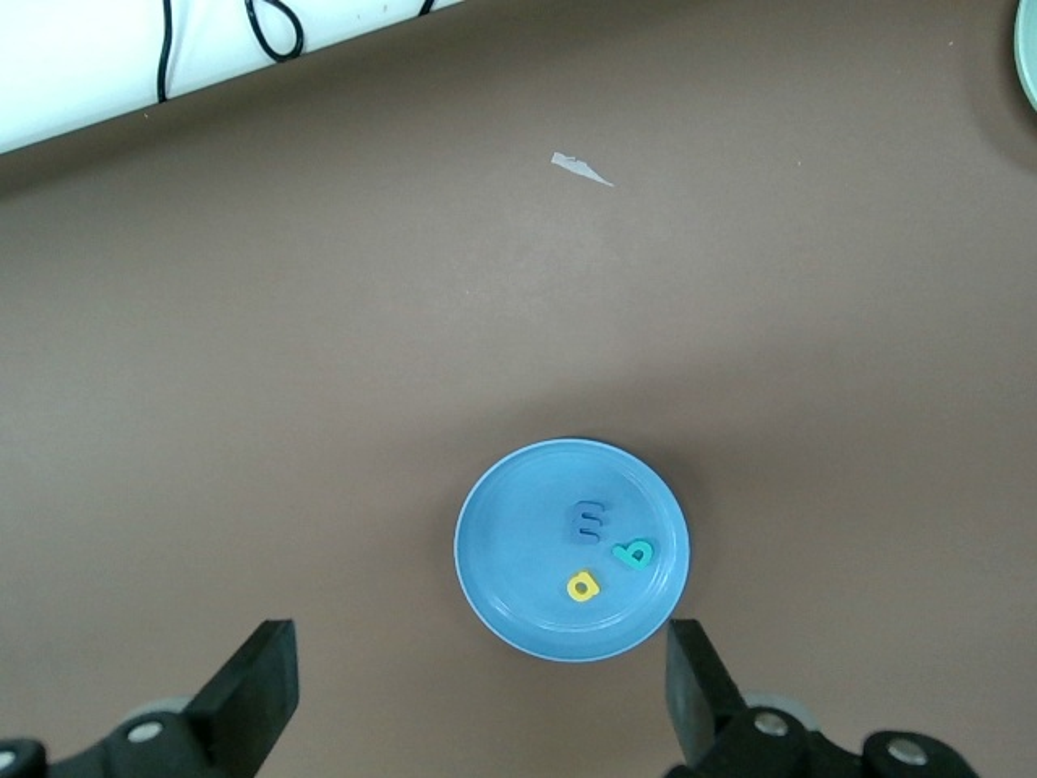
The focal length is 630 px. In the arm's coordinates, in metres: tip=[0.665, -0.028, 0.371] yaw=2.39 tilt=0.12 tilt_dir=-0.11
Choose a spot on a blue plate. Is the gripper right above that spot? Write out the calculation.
Blue plate: at (519, 553)
Where the gripper would land: (553, 398)
Error right in the picture ≈ -0.031 m
Error up in the picture ≈ -0.136 m
Picture right, in the arm's axes = (cos(yaw), sin(yaw)) = (cos(2.39), sin(2.39)) = (-0.731, 0.683)
Picture up, in the arm's axes = (-sin(yaw), cos(yaw)) = (-0.683, -0.731)
Move = error right · picture right + error up · picture up = -0.031 · (-0.731, 0.683) + (-0.136) · (-0.683, -0.731) = (0.116, 0.078) m
New position = tip + move = (0.665, -0.028) + (0.116, 0.078) = (0.781, 0.050) m
Distance to move = √(0.116² + 0.078²) = 0.140 m
Lined up (within 0.02 m)? 0.140 ≥ 0.02, so no
